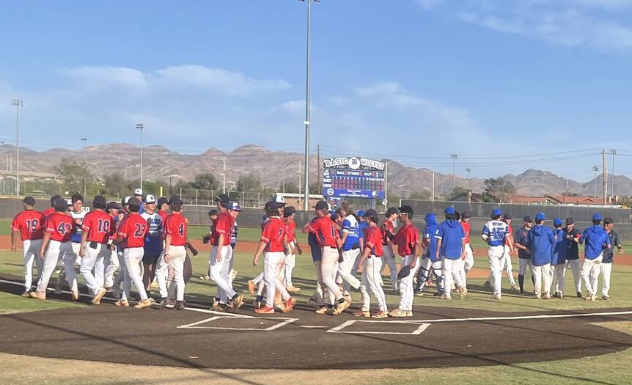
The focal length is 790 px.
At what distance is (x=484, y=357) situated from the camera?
32.5 ft

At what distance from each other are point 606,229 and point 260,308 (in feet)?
27.6

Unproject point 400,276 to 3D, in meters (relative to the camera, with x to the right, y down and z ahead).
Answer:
(1.47, 1.47, 13.68)

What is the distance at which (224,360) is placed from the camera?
9.20 m

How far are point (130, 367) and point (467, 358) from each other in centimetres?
409

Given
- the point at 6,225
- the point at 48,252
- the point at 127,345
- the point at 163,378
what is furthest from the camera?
the point at 6,225

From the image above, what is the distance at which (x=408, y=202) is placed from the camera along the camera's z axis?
6998 cm

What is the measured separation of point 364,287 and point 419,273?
15.1ft

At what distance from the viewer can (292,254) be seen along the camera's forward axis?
16649 millimetres

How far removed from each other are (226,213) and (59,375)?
612 cm

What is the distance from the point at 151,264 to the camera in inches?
602

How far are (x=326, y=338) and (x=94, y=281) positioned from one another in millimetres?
5578

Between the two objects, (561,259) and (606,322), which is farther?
(561,259)

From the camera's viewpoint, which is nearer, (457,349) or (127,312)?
(457,349)

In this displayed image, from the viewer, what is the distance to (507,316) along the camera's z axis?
14.3 m

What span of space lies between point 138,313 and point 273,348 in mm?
4103

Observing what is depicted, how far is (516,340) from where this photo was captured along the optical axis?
446 inches

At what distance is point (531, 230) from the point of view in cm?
1796

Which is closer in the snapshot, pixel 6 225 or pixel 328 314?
pixel 328 314

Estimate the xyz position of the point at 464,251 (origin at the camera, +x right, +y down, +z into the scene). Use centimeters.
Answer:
(337, 135, 1798)

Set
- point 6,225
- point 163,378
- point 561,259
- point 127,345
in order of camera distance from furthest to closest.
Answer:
point 6,225 → point 561,259 → point 127,345 → point 163,378

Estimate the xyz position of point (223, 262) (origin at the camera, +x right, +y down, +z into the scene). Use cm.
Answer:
(-166, 124, 1397)

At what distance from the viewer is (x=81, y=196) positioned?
15698 mm
